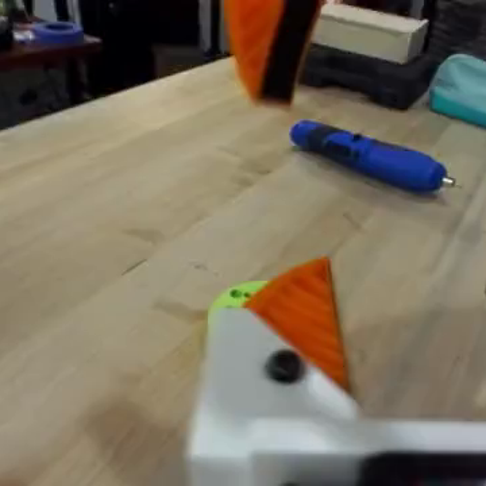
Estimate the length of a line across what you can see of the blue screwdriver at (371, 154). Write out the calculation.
Actual size ≈ 4.3 cm
Edges: (364, 176), (376, 141)
Size in the image = √((376 − 364)² + (176 − 141)²) = 37 px
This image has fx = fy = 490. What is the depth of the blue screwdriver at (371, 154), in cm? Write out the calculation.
Distance = focal length × actual size ÷ size in the image = 490 × 4.3 ÷ 37 = 56.9 cm
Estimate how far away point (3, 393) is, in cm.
31.4
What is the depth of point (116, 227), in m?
0.468
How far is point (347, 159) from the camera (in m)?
0.597
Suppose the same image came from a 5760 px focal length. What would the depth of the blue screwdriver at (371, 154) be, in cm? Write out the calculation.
Distance = focal length × actual size ÷ size in the image = 5760 × 4.3 ÷ 37 = 669.4 cm
